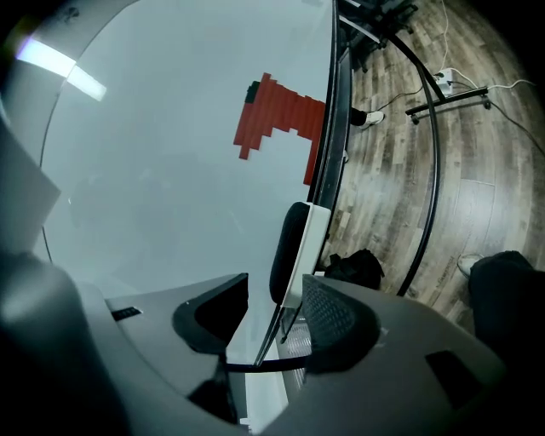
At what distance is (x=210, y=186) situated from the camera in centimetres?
12.7

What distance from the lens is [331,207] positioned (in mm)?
113

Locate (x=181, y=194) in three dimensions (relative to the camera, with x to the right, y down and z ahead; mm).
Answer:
(-99, -24, 124)

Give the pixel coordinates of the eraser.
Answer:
[295, 248]

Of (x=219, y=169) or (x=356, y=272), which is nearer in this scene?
(x=219, y=169)

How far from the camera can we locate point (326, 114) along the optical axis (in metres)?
0.127

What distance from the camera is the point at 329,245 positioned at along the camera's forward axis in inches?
46.95

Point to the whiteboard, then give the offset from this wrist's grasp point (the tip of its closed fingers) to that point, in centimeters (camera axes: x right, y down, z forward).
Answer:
(169, 187), offset (-10.7, -8.5, 1.3)

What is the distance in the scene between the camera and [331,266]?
811mm

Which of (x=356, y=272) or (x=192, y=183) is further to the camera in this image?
(x=356, y=272)

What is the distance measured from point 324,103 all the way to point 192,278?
0.925ft

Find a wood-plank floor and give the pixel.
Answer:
(485, 169)

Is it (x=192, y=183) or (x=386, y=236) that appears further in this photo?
(x=386, y=236)

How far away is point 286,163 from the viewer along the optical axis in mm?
134

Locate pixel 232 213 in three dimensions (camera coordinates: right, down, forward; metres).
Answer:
(-0.043, -0.003, 0.137)

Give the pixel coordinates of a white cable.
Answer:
(504,87)

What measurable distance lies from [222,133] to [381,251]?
101.0 centimetres

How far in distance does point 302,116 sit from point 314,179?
76 millimetres

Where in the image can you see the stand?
(456, 98)

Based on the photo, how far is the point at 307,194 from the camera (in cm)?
14.5

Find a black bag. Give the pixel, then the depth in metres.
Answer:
(357, 267), 0.655 metres

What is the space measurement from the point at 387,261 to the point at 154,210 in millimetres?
1044

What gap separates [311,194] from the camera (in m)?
0.145
